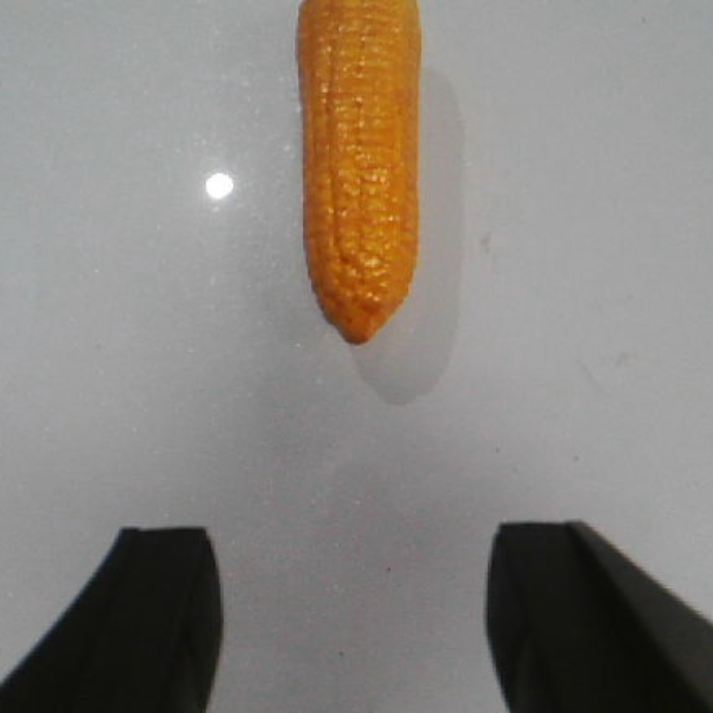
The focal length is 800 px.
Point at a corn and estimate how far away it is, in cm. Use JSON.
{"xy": [358, 44], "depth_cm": 25.9}
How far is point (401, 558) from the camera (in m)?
0.260
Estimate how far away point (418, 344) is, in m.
0.279
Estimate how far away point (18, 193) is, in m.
0.320
